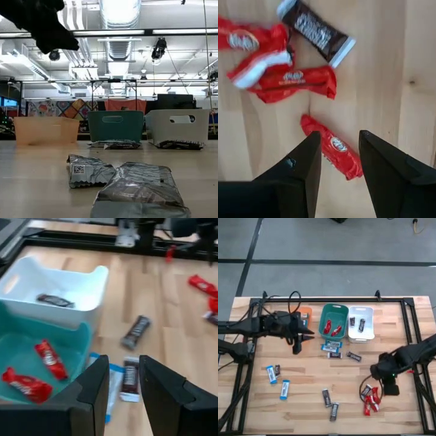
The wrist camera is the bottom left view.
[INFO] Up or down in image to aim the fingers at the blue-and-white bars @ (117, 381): down
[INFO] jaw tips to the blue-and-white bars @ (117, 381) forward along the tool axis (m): 0.17
